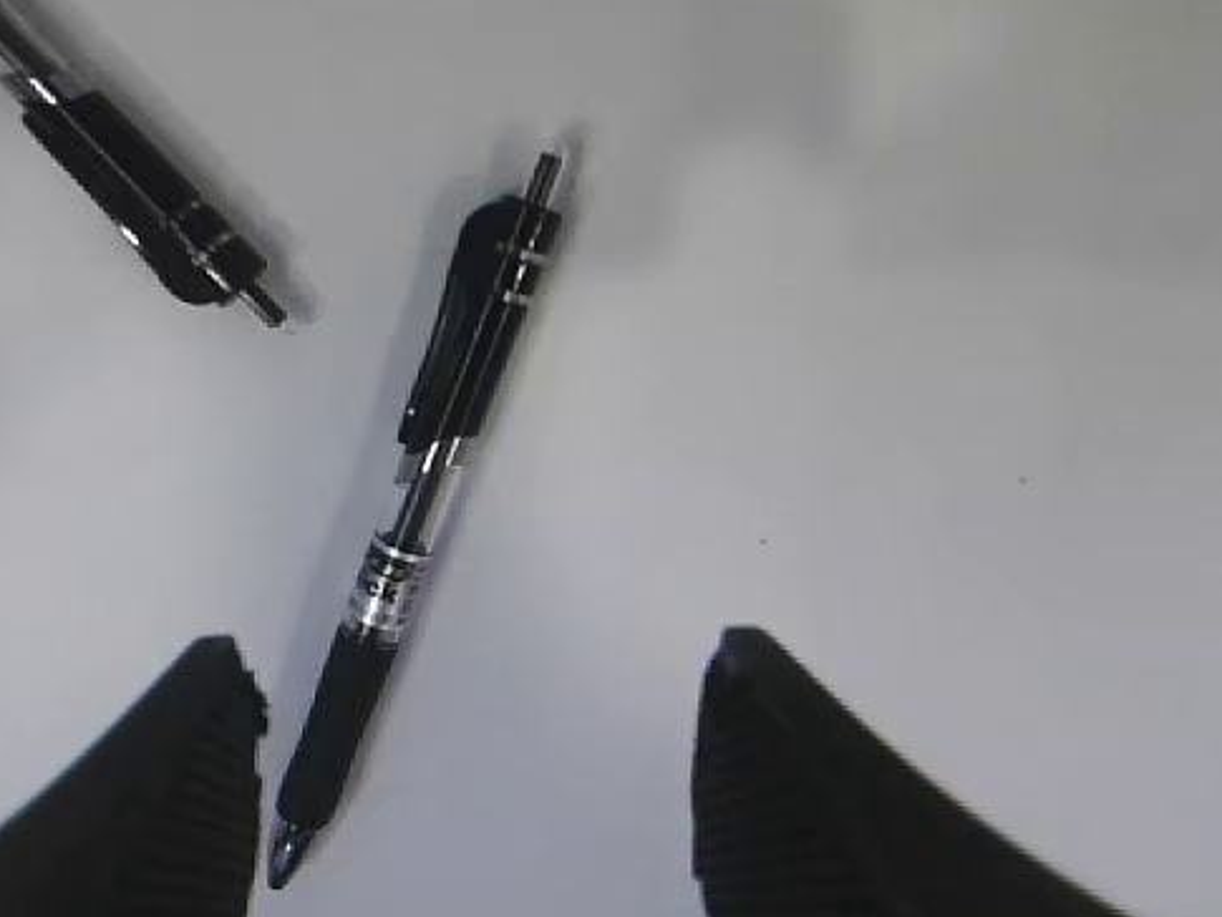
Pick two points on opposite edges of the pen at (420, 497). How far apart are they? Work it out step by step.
Physical size ≈ 13.5 cm
Endpoints: (297, 868), (520, 199)
Size in the image = sqrt((520 - 297)^2 + (868 - 199)^2) = 705 px
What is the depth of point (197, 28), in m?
0.221
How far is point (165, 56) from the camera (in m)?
0.222
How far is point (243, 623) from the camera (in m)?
0.237
